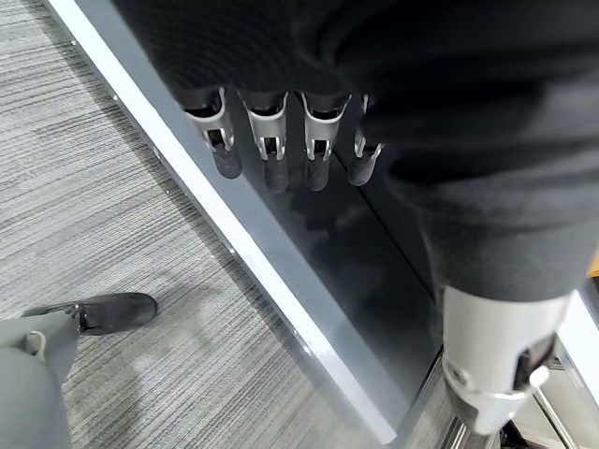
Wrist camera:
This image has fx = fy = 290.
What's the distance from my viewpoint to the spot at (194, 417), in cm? Approximately 49.5 cm
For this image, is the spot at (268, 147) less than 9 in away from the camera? Yes
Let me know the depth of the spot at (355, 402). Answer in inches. Approximately 18.9 in
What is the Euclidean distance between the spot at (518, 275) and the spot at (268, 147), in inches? Approximately 5.5 in
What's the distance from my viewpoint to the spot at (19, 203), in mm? Approximately 450 mm
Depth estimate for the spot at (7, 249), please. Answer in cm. Approximately 43.3 cm
